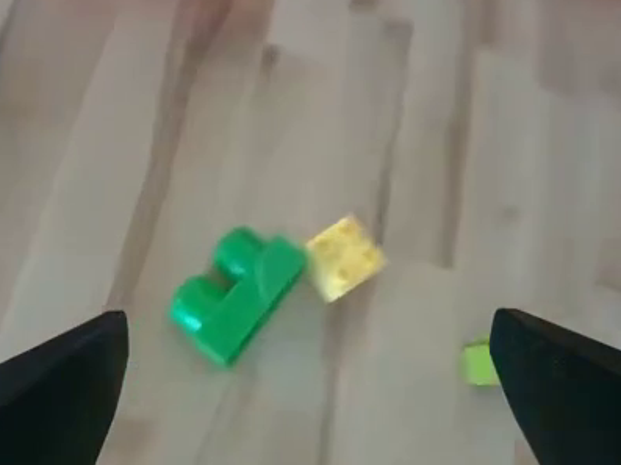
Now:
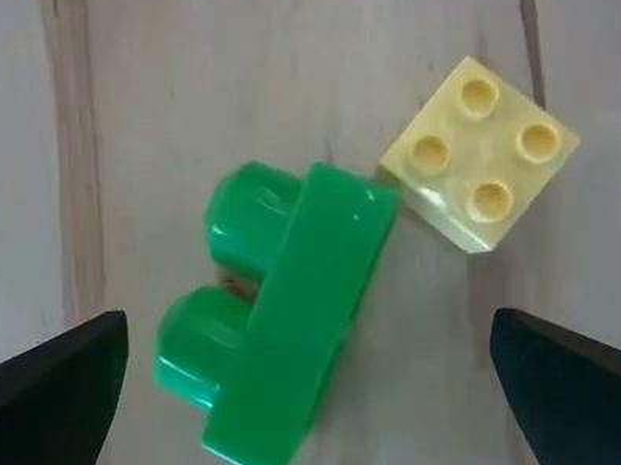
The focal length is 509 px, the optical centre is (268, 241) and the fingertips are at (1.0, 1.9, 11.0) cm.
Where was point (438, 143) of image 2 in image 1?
[327, 244]
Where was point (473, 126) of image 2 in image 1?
[343, 242]
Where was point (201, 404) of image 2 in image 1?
[193, 327]
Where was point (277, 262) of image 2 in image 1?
[245, 276]
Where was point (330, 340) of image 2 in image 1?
[255, 318]
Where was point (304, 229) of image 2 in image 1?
[261, 265]
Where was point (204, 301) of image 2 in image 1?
[204, 283]
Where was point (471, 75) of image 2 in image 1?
[348, 221]
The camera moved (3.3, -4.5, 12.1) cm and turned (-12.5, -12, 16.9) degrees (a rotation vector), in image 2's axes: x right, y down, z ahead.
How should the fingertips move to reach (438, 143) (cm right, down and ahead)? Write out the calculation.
Match in image 1: (327, 244)
Lens distortion: small
Corrected for the turn = (327, 244) rotated by (12.5, 12, -16.9) degrees = (422, 95)
Disparity in y = 95 - 143 = -48 px
Pixels from centre = 95 - 241 = -146 px
Depth = (focal length * move down - pixels from centre * move ahead) / disparity = (509 * (-4.5) - (-146) * 12.1) / (-48) = (-2290.5 - (-1766.6)) / (-48) = -523.9 / (-48) = 10.9 cm
Right of the camera = (x - centre x) * depth / focal length = (438 - 268) * 10.9 / 509 = 3.6 cm
Down from the camera = (y - centre y) * depth / focal length = (143 - 241) * 10.9 / 509 = -2.1 cm
Offset = (right, down, depth) - fingertips = (3.6, -2.1, 10.9) - (1.0, 1.9, 11.0) = (2.6, -4.0, -0.1) cm
Would the fingertips close on that exact spot? no
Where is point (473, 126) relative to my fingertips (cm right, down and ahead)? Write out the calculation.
Match in image 1: (343, 242)
Lens distortion: small
Corrected for the turn = (343, 242) rotated by (12.5, 12, -16.9) degrees = (439, 87)
Disparity in y = 87 - 126 = -39 px
Pixels from centre = 87 - 241 = -154 px
Depth = (focal length * move down - pixels from centre * move ahead) / disparity = (509 * (-4.5) - (-154) * 12.1) / (-39) = (-2290.5 - (-1863.4)) / (-39) = -427.1 / (-39) = 11.0 cm
Right of the camera = (x - centre x) * depth / focal length = (473 - 268) * 11.0 / 509 = 4.4 cm
Down from the camera = (y - centre y) * depth / focal length = (126 - 241) * 11.0 / 509 = -2.5 cm
Offset = (right, down, depth) - fingertips = (4.4, -2.5, 11.0) - (1.0, 1.9, 11.0) = (3.4, -4.4, 0.0) cm
Would the fingertips close on that exact spot? no
